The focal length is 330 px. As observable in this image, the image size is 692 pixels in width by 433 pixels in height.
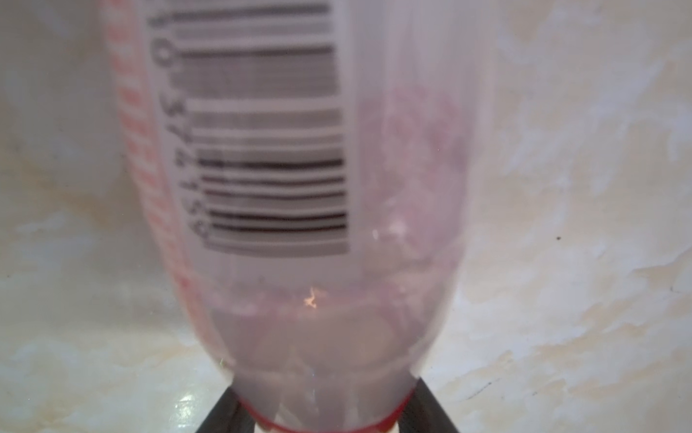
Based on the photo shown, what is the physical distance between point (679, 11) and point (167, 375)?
0.608ft

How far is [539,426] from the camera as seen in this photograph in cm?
16.6

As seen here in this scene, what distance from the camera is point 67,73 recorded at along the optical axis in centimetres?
6.9

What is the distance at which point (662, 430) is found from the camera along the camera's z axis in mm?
192

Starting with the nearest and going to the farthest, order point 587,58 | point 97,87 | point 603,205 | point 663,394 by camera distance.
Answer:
point 97,87 → point 587,58 → point 603,205 → point 663,394

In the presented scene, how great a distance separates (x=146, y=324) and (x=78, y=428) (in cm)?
4.8

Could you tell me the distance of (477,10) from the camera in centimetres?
8.5

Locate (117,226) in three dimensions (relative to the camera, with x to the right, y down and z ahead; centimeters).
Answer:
(-6.2, 0.2, 8.5)

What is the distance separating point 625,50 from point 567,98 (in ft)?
0.063

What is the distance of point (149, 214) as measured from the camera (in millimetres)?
86

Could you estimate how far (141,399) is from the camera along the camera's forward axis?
4.29 inches

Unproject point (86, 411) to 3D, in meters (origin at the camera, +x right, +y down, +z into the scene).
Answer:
(-0.088, 0.062, 0.106)

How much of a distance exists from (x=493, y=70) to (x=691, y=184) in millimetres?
92

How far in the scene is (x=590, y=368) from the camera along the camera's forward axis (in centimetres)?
15.6

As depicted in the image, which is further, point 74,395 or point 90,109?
point 74,395

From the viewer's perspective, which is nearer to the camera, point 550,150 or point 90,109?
point 90,109

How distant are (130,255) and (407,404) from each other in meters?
0.085

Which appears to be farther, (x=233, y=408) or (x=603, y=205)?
(x=603, y=205)

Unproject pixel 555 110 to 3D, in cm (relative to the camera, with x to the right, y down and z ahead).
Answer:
(6.1, -2.9, 10.0)

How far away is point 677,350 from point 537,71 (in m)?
0.155

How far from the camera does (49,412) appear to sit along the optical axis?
0.338ft

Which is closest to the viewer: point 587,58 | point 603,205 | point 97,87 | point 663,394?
point 97,87

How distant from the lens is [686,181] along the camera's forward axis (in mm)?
123
